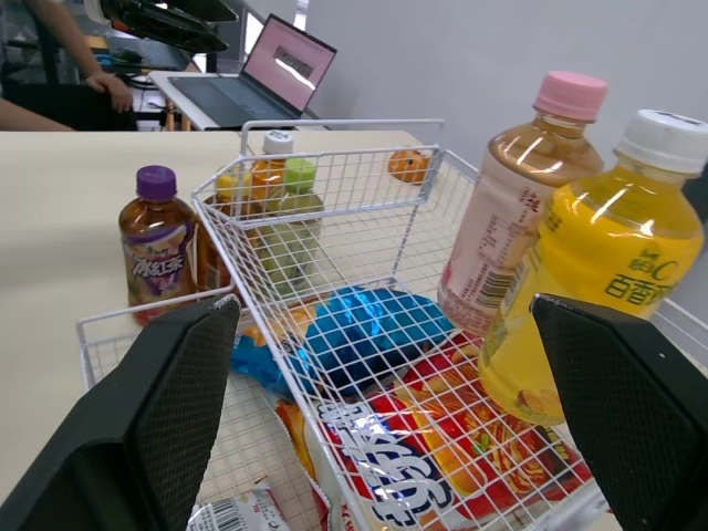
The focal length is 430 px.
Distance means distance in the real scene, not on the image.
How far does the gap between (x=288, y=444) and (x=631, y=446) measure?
11.87 inches

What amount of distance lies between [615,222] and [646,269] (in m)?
0.020

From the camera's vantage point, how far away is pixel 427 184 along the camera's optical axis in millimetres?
376

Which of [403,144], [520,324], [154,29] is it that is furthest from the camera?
[403,144]

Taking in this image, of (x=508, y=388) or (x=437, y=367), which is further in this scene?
(x=437, y=367)

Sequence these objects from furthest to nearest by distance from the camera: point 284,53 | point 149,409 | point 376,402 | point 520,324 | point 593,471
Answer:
point 284,53 → point 376,402 → point 520,324 → point 593,471 → point 149,409

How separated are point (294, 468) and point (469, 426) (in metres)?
0.134

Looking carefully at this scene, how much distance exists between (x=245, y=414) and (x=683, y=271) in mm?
306

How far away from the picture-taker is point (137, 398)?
6.0 centimetres

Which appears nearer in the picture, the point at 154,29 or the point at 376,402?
the point at 376,402

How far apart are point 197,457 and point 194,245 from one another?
32.2 centimetres

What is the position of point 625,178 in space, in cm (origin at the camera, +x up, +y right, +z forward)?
(3.4, 10.5, 16.7)

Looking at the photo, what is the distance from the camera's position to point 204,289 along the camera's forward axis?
404mm

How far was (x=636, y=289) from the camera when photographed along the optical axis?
165mm

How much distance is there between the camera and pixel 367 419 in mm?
275

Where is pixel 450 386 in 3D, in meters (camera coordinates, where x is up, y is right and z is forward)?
(-0.085, 0.067, 0.308)

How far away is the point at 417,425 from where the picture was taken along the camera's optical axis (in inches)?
10.80

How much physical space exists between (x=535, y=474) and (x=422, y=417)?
7.4 cm

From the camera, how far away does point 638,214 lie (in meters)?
0.161

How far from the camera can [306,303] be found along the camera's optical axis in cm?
34.1

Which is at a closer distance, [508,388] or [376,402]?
[508,388]

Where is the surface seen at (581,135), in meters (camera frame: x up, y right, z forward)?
(0.064, 0.110, 0.210)

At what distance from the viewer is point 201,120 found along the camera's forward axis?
1018mm
